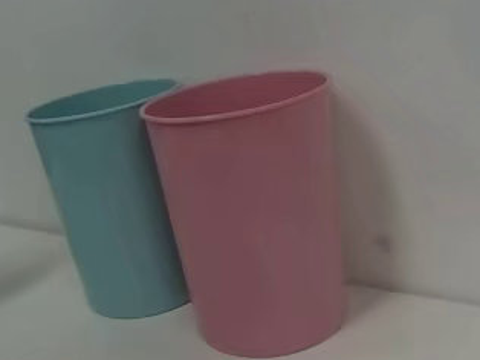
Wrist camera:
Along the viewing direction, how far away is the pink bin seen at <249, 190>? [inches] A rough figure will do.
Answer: 19 in
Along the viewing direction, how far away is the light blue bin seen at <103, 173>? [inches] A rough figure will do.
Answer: 23 in
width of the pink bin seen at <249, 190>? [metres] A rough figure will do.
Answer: 0.15 m
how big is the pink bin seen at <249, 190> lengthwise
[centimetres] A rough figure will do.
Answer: 27 cm
